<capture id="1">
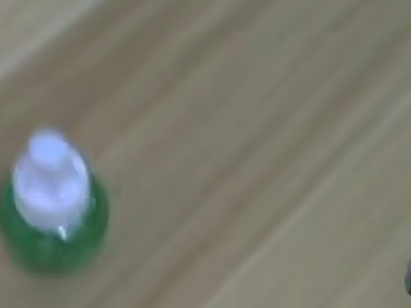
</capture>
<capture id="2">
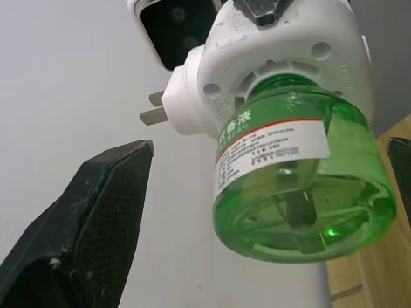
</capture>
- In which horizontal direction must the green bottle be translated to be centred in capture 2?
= left
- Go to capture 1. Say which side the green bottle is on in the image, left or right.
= left
